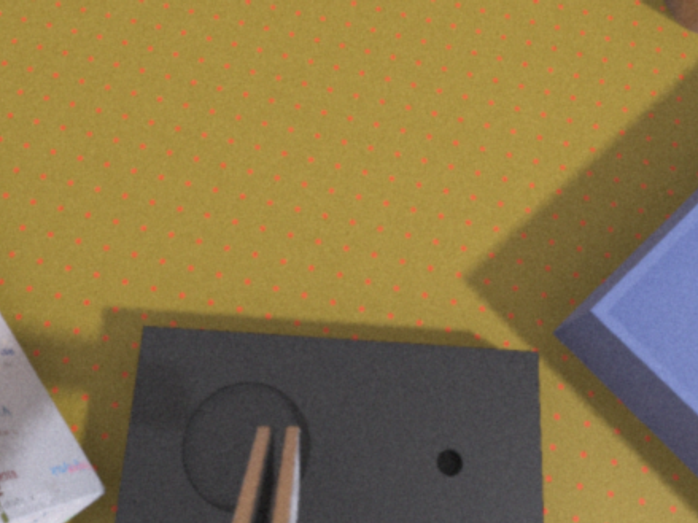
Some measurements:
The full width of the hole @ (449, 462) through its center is 0.008m.
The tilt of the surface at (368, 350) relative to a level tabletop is 1°.
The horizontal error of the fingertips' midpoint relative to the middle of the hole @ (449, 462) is 0.048m.
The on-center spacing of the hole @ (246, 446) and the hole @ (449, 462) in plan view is 0.059m.
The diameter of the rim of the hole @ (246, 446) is 0.037m.
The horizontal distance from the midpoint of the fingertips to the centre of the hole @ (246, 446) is 0.011m.
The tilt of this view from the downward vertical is 19°.
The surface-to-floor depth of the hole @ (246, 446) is 0.004m.
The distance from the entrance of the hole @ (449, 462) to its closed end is 0.011m.
